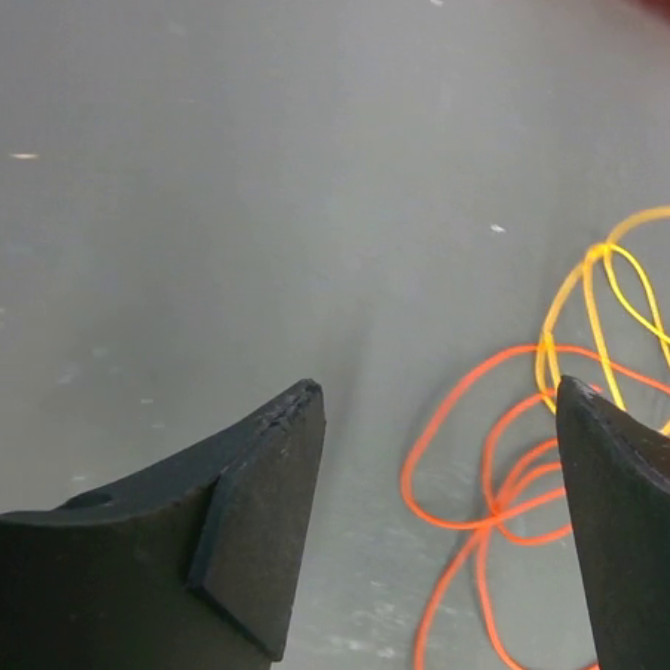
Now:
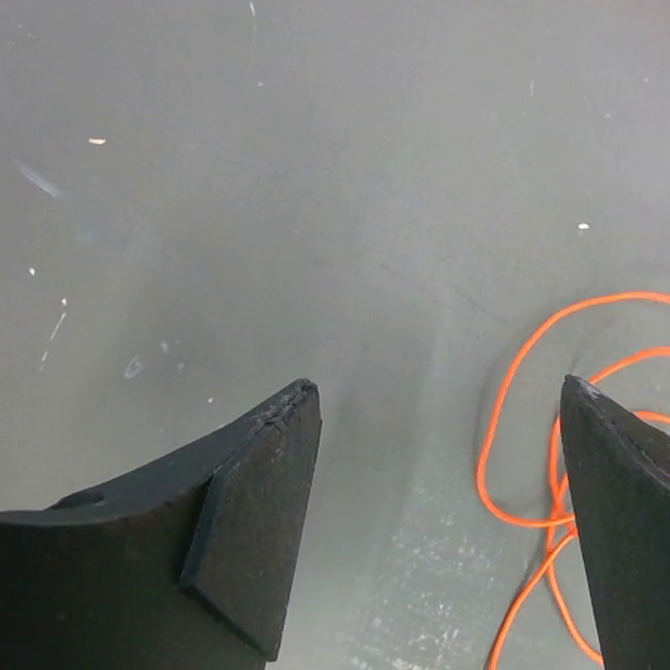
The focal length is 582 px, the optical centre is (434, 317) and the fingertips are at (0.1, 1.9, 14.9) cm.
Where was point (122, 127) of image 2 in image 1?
[46, 141]
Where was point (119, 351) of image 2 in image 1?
[62, 358]
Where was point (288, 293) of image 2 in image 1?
[228, 300]
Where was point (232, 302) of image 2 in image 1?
[172, 309]
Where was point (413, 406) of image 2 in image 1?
[346, 411]
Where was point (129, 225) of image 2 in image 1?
[61, 236]
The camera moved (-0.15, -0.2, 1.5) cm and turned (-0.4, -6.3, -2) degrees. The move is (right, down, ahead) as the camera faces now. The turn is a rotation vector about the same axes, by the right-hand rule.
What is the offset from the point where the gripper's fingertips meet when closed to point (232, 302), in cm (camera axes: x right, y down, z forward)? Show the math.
Same point in image 1: (172, 309)
Lens distortion: small, but the parallax is too slight for a reliable depth
Estimated depth ≈ 18.3 cm
Right of the camera = (x - centre x) * depth / focal length = (232 - 434) * 18.3 / 582 = -6.4 cm
Down from the camera = (y - centre y) * depth / focal length = (302 - 317) * 18.3 / 582 = -0.5 cm
Offset = (right, down, depth) - fingertips = (-6.4, -0.5, 18.3) - (0.1, 1.9, 14.9) = (-6.5, -2.4, 3.4) cm
Is that point where the fingertips would close? no
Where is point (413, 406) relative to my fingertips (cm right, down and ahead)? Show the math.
Same point in image 1: (346, 411)
Lens distortion: too large to triangulate
Estimated depth ≈ 19.6 cm
Right of the camera = (x - centre x) * depth / focal length = (413 - 434) * 19.6 / 582 = -0.7 cm
Down from the camera = (y - centre y) * depth / focal length = (406 - 317) * 19.6 / 582 = 3.0 cm
Offset = (right, down, depth) - fingertips = (-0.7, 3.0, 19.6) - (0.1, 1.9, 14.9) = (-0.8, 1.1, 4.7) cm
Is that point where the fingertips would close? no
